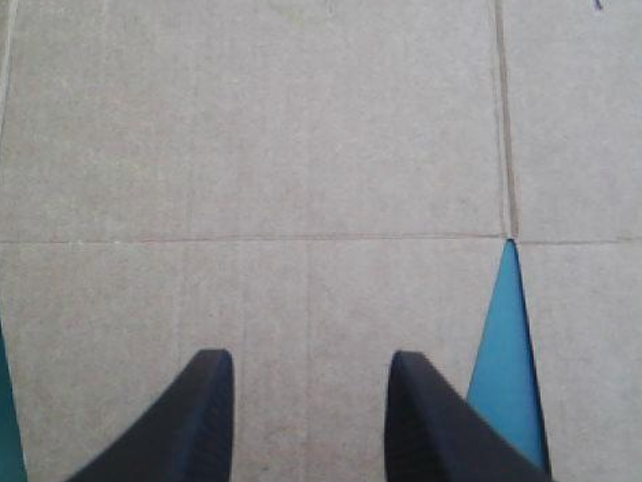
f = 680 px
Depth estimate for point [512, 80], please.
240 millimeters

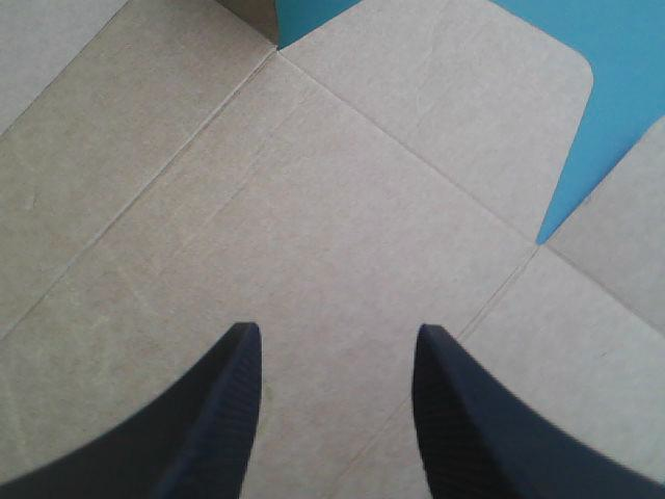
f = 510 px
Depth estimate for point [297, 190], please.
277 millimeters

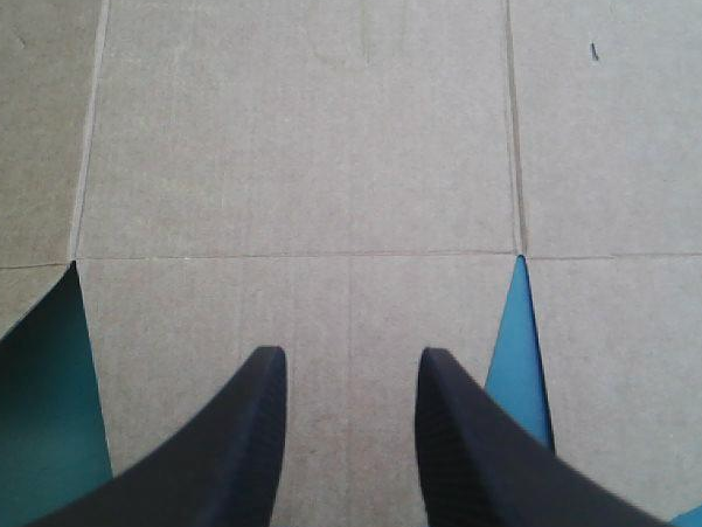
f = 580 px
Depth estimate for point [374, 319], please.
224 millimeters

